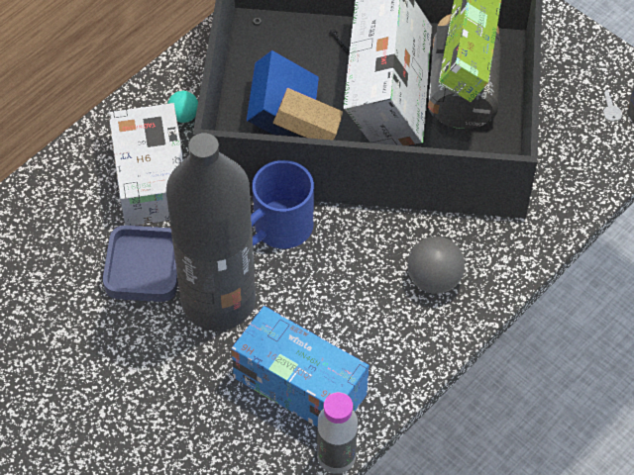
Give the depth of the mug located at (282, 193) relative to the camera. Answer in centimetres. Just the number.
196
In this picture, how far from the camera is the bottle located at (337, 433) (centimetres)? Just the number.
170
distance from camera to the box located at (273, 89) (centimetres)? Just the number.
198
Quick one: pixel (301, 34) nearer the lens than pixel (52, 447)?
Nope
Which is the far one, pixel (301, 104) or pixel (202, 189)?
pixel (301, 104)
How much distance separates the camera from pixel (477, 160) (centimetres)? Just the number.
187
From where this photo was taken, how far away is pixel (364, 398) (centimetres)? Just the number.
183
Determine the distance from the mug located at (282, 193) to pixel (202, 189). Answer in centimetres. Just the number.
31
